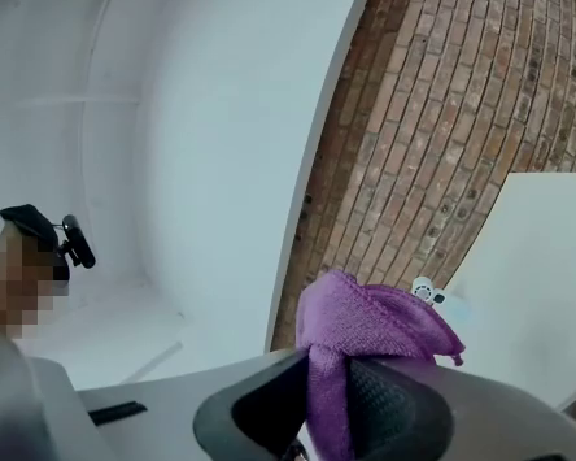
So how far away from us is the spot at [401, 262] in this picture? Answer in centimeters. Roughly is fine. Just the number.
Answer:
69
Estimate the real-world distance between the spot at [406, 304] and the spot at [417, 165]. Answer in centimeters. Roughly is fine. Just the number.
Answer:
69
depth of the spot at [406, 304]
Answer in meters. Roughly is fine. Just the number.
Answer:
0.09
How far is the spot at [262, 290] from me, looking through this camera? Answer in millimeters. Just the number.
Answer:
964
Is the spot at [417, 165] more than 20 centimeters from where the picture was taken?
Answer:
yes
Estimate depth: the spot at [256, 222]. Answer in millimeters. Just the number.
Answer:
872
